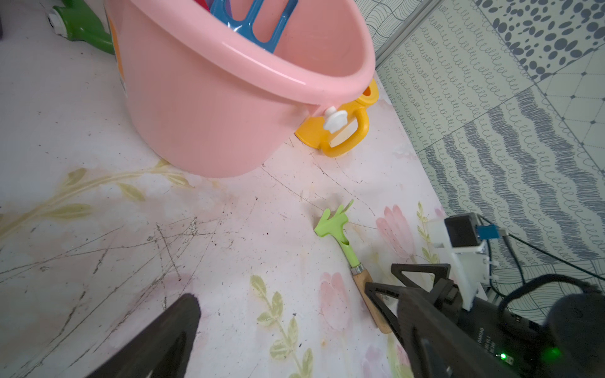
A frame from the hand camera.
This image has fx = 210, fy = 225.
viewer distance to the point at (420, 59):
65.9 centimetres
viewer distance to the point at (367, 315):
30.0 centimetres
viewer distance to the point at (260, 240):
25.8 centimetres
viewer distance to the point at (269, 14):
24.9 centimetres
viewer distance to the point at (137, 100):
16.4 centimetres
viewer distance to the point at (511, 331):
20.6 centimetres
